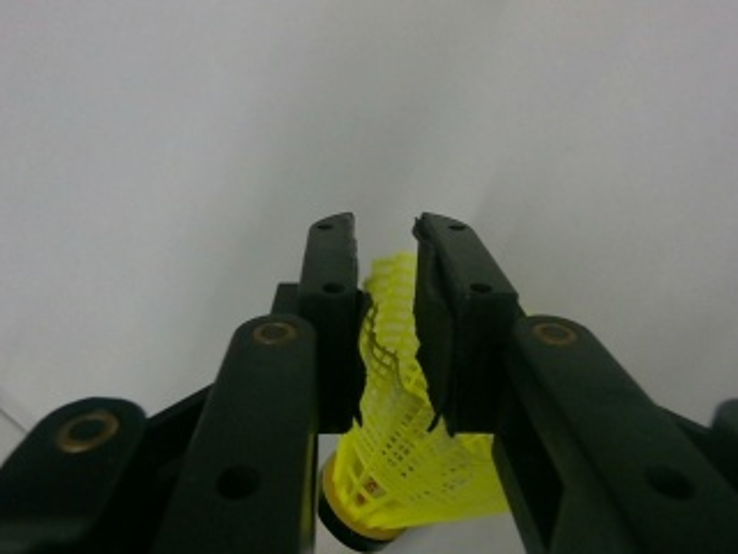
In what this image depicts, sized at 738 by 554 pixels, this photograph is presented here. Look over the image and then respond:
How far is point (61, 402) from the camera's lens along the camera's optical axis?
0.181 m

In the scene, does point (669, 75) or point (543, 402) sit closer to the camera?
point (543, 402)

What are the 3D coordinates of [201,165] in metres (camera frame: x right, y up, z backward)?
(-0.054, 0.036, -0.161)

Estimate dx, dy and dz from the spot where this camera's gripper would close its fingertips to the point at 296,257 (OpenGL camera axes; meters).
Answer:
(-0.029, 0.008, -0.041)

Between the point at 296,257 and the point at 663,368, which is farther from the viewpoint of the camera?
the point at 296,257

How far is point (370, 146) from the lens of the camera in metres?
0.145

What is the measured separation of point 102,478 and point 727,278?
5.43 inches

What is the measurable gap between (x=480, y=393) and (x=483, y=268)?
2.1 cm

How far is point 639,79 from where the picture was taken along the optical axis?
0.127 metres

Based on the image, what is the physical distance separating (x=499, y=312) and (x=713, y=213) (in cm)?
8.1

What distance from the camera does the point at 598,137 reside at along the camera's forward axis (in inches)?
5.11

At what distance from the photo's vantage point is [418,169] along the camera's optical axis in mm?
142

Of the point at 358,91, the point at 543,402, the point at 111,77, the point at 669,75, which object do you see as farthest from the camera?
the point at 111,77

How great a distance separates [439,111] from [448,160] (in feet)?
0.045

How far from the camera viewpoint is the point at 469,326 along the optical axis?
7.9cm

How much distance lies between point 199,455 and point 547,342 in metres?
0.051

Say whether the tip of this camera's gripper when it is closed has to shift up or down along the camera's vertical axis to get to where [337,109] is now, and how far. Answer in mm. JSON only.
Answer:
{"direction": "up", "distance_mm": 51}

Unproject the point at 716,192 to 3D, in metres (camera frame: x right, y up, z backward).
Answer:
(0.084, 0.021, -0.124)

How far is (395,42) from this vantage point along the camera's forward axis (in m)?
0.142

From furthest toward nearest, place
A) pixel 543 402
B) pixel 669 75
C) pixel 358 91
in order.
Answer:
pixel 358 91 > pixel 669 75 > pixel 543 402

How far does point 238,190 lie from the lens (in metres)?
0.158

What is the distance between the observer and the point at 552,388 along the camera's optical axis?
0.065 m

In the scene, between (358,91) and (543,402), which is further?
(358,91)

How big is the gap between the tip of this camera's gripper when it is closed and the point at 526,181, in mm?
51

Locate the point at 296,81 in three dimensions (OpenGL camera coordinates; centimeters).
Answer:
(-2.2, 5.9, -15.1)

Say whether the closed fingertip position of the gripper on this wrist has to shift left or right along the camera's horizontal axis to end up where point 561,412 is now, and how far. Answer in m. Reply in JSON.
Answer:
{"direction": "right", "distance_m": 0.017}

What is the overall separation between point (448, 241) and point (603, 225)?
0.185 ft
